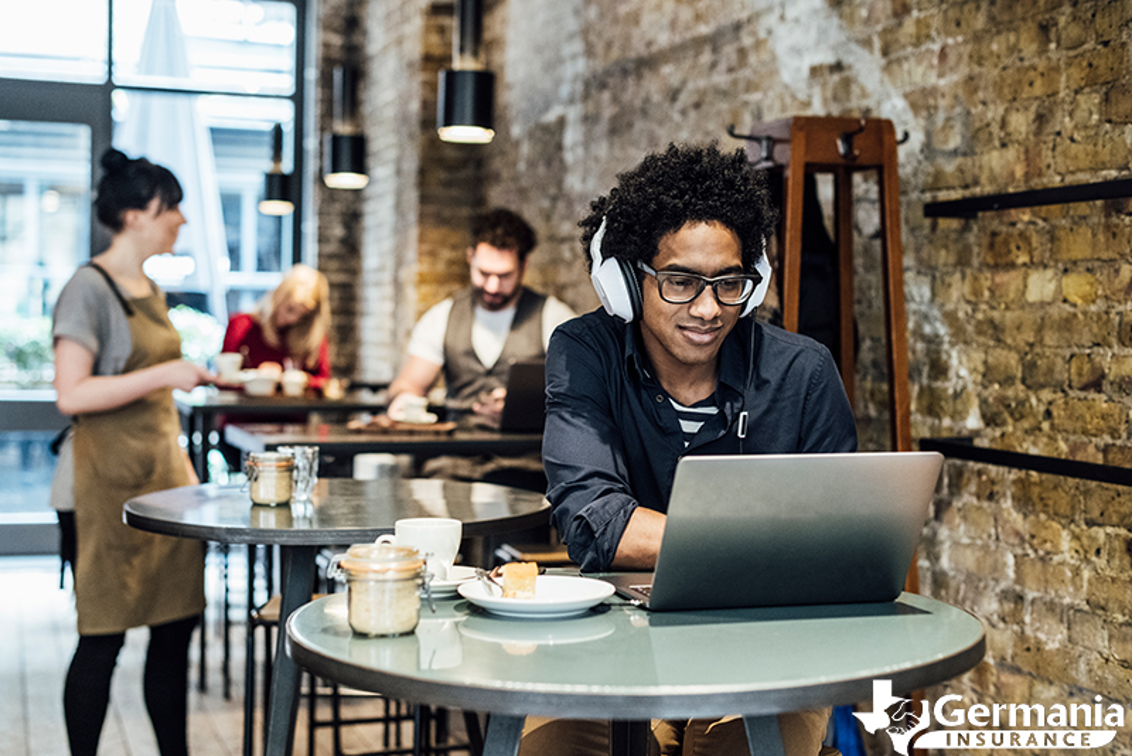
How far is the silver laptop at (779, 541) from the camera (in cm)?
140.0
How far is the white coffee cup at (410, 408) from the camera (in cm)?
367.4
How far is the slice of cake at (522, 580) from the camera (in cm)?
146.3
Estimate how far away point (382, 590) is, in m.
1.348
